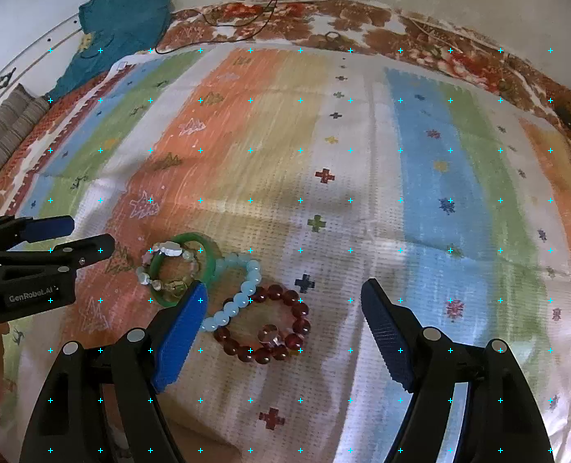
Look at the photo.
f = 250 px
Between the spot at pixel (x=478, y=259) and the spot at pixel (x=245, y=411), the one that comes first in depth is the spot at pixel (x=245, y=411).
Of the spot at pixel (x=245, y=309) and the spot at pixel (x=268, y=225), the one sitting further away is the spot at pixel (x=268, y=225).
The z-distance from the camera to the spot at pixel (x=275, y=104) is 32.6 cm.
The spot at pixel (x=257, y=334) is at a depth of 18.4 cm.
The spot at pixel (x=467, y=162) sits 27.1 cm from the camera.
